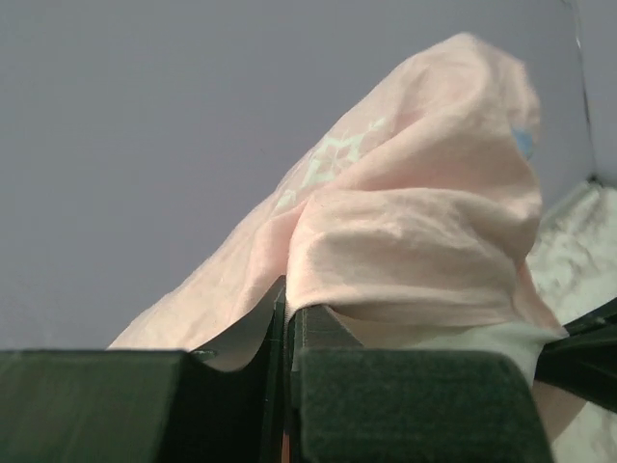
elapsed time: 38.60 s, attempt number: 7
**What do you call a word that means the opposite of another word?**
An antonym

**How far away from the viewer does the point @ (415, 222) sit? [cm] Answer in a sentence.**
The photo places the point @ (415, 222) at a depth of 14.2 centimetres.

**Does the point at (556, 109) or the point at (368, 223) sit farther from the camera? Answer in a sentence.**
For the point at (556, 109) versus the point at (368, 223), the deeper object is the point at (556, 109).

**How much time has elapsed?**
38.60 s

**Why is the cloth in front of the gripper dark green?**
The cloth is actually pale pink, not dark green.

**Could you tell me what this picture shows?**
A dark gripper is up against a bunched piece of pale pink fabric with a faint light print, in front of a plain grey background.

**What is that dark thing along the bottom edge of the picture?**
Part of the gripper

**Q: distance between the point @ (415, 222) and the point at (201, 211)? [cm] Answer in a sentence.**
The distance from the point @ (415, 222) to the point at (201, 211) is 46.7 centimetres.

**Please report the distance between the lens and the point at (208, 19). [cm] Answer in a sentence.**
Seen from the camera, the point at (208, 19) lies at a depth of 47.9 centimetres.

